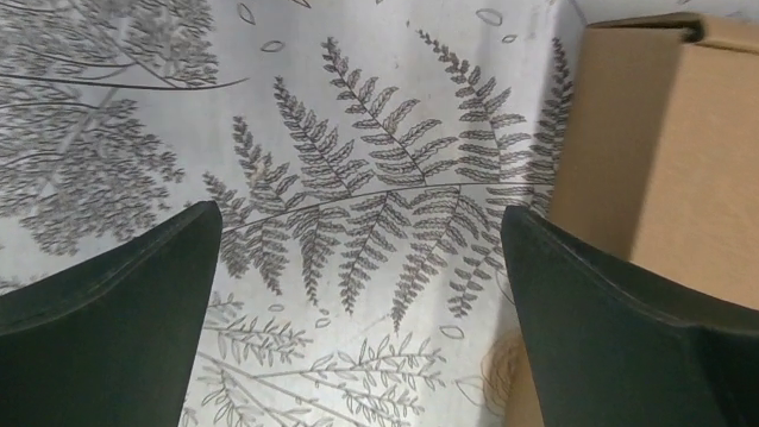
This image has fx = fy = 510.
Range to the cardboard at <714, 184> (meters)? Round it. I'd say 0.12 meters.
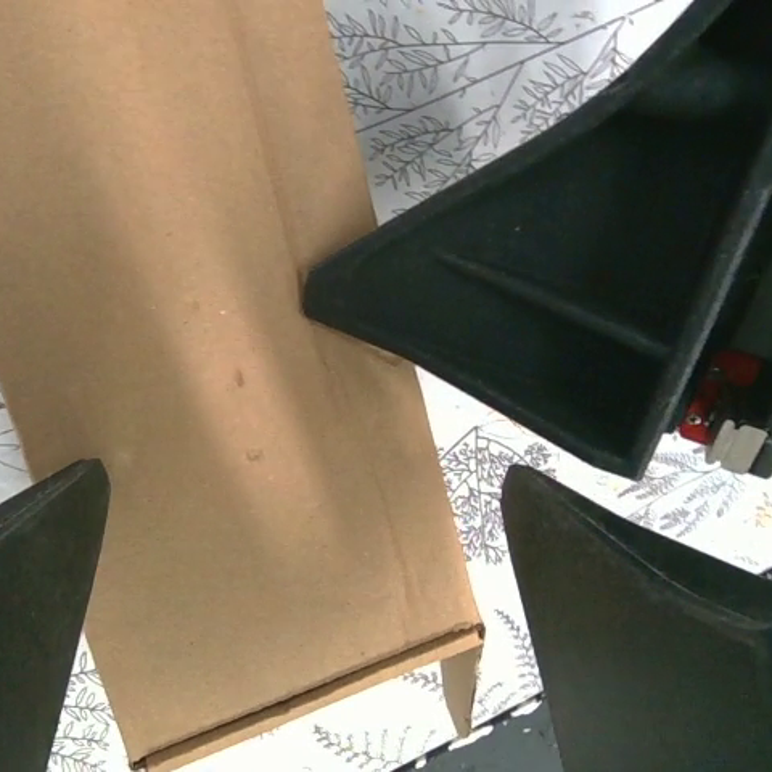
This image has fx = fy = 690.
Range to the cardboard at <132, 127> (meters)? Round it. I'd say 0.15 meters.
